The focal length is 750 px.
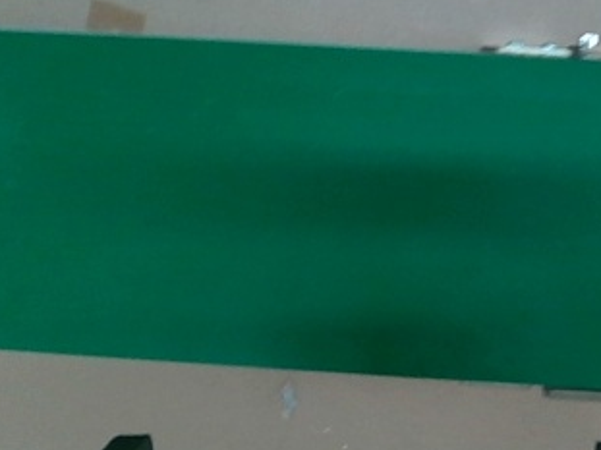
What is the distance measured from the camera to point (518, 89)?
30.2 centimetres

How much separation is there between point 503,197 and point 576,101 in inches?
2.03

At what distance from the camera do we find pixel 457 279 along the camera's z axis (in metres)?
0.327

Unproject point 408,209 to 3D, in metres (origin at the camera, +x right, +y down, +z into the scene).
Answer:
(0.047, -0.007, 0.324)

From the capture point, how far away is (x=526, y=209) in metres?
0.314

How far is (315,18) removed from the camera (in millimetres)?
381

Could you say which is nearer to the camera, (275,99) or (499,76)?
(499,76)

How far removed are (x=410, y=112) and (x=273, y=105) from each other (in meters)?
0.059

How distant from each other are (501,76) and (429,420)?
0.213 metres

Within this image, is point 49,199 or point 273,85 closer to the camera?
point 273,85

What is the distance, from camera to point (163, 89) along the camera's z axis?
333 mm

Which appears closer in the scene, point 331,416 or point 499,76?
point 499,76

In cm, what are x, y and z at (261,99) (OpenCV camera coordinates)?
(-1.6, -5.4, 32.5)

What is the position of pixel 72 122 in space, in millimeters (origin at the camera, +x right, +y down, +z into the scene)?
(-97, -45, 345)

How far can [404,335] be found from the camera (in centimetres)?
33.7

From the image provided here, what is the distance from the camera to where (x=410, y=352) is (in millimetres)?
339

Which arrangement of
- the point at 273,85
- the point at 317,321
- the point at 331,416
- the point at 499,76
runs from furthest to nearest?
the point at 331,416
the point at 317,321
the point at 273,85
the point at 499,76

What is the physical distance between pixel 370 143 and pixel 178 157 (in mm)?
84

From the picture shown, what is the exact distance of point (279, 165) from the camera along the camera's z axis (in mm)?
330

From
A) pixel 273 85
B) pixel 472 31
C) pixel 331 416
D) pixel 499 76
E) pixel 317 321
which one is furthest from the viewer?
pixel 331 416

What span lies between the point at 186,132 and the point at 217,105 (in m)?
0.018

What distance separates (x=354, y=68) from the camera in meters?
0.314

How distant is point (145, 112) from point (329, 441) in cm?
21.8
